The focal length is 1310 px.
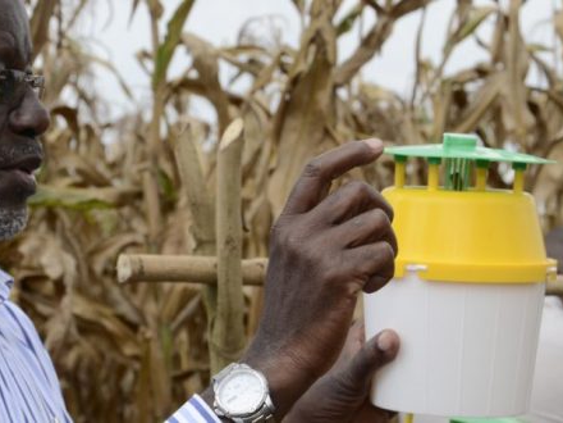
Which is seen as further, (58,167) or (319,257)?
(58,167)

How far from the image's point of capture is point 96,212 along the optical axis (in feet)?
14.1

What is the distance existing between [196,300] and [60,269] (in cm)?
35

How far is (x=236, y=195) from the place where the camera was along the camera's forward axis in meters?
2.18

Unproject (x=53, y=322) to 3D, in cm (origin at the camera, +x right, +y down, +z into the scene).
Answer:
(-56, 27, 320)

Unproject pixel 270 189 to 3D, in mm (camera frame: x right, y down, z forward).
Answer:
(-24, -50, 2917)

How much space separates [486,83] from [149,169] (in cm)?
98

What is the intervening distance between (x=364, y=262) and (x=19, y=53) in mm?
647

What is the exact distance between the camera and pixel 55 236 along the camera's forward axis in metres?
3.72

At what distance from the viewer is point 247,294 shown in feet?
10.8

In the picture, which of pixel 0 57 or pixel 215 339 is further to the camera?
pixel 215 339

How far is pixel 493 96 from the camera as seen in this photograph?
365 centimetres

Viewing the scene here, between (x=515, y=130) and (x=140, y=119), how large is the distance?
2.18 meters

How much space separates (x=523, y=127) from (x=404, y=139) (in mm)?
474

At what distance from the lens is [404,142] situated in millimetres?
3919

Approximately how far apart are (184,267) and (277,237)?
707mm

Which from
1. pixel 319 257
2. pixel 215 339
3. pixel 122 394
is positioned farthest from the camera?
pixel 122 394

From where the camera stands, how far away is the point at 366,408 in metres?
1.85

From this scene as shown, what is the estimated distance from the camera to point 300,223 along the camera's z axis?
1511 millimetres

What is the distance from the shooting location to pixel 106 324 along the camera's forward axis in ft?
11.2

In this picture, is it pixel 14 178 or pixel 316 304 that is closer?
pixel 316 304

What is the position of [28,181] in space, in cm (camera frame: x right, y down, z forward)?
(-35, -4, 183)

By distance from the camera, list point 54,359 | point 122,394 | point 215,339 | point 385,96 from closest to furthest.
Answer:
point 215,339, point 54,359, point 122,394, point 385,96
